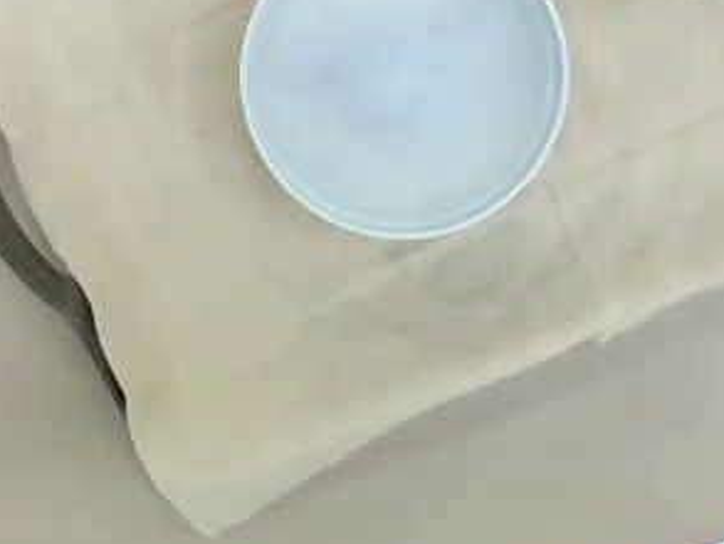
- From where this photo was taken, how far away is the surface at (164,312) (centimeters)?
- 36.7 cm.
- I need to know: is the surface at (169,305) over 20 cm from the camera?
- Yes.
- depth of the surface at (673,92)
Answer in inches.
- 14.4 in.
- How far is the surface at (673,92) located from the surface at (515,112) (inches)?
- 3.1 in.
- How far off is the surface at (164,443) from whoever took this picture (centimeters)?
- 36.8 cm.
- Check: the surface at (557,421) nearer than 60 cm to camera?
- Yes.
